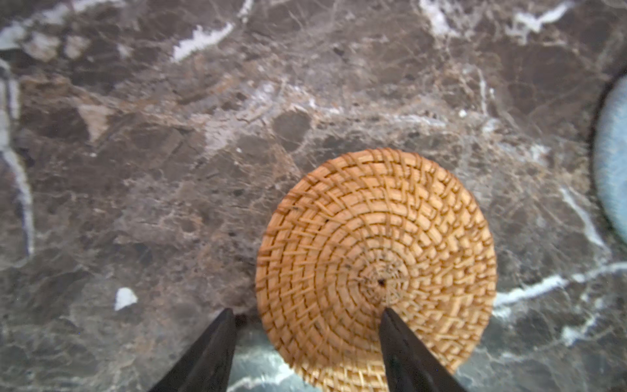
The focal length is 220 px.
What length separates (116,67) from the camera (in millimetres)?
94

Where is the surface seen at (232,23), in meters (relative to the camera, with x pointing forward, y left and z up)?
(0.095, 0.031, 0.069)

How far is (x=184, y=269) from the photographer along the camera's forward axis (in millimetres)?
98

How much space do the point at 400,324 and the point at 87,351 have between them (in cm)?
13.5

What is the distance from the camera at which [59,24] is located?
9.3 cm

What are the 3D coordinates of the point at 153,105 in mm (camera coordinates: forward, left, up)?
(95, 66, 37)

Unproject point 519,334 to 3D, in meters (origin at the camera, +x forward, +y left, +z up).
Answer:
(0.104, -0.102, -0.062)

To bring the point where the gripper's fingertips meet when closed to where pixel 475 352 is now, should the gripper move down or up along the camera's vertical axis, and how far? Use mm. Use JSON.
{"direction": "down", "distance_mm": 19}

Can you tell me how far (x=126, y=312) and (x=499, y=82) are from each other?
19.3 centimetres

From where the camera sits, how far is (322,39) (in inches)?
3.78

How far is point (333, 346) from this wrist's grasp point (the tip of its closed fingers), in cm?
1.6

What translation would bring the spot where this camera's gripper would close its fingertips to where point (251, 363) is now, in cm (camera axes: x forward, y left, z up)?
(0.6, 2.4, -2.0)

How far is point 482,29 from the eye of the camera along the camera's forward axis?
0.321ft

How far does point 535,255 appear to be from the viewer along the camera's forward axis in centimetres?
10.3

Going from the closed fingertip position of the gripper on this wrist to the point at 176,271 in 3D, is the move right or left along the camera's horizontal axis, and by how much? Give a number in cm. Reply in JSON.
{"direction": "left", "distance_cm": 5.6}

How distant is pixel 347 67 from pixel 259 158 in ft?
0.177

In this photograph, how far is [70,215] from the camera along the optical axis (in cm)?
9.5

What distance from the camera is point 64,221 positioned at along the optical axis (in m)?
0.095

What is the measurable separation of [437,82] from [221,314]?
0.427 feet

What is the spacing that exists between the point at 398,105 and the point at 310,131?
4.1cm

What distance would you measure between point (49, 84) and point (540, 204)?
0.735 feet

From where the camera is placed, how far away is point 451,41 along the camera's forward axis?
0.321ft
